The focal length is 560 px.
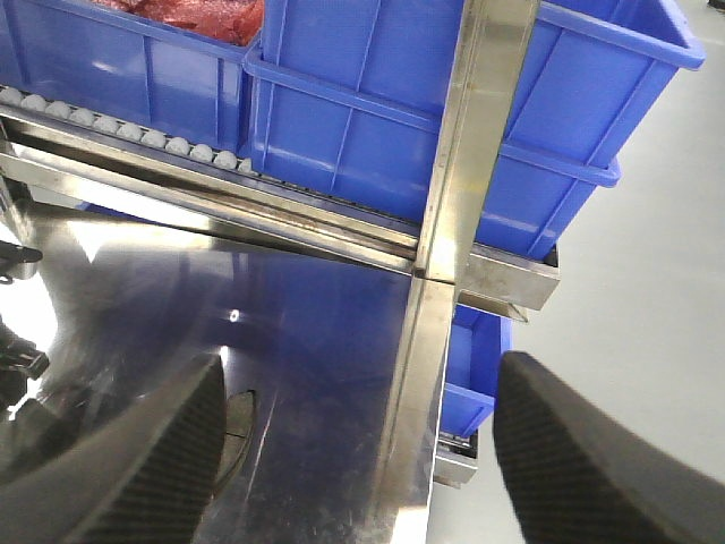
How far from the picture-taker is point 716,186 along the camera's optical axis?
220.6 cm

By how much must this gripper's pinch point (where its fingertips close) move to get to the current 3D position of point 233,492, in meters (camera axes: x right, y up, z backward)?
(-0.115, -0.185, -0.386)

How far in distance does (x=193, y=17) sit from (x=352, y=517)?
78.4 cm

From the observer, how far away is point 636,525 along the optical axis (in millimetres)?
64

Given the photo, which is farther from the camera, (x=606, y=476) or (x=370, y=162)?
(x=370, y=162)

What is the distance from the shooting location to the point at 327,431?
55.6 cm

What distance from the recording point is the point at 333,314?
669mm

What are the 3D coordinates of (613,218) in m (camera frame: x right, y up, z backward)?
(0.905, 0.127, -2.029)

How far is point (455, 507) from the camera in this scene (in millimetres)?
1237

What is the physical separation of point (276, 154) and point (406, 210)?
0.195m

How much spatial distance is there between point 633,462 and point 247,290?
63.5cm

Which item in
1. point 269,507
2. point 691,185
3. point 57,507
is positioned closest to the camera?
point 57,507

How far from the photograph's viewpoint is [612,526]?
0.070 meters

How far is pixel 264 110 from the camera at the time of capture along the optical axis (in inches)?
28.58

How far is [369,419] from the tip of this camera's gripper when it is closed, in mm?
470

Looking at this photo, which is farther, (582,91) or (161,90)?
(161,90)

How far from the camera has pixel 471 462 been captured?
1198 mm

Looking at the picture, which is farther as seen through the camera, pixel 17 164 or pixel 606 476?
pixel 17 164

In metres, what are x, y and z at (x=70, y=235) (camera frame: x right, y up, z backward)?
(-0.379, 0.024, -0.734)

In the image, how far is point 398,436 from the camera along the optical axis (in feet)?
1.829

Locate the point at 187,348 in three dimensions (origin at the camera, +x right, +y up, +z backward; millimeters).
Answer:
(-191, -104, -616)

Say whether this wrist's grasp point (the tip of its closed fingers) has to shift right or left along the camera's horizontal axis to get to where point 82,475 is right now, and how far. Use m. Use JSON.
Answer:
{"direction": "left", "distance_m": 0.036}

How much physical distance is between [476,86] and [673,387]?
52.80 inches

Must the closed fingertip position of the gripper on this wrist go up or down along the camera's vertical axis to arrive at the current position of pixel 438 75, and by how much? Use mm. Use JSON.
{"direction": "up", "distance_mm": 235}

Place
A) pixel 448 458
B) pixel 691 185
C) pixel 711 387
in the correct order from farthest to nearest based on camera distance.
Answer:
pixel 691 185, pixel 711 387, pixel 448 458

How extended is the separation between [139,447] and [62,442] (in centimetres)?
53.4

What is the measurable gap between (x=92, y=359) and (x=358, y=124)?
0.410m
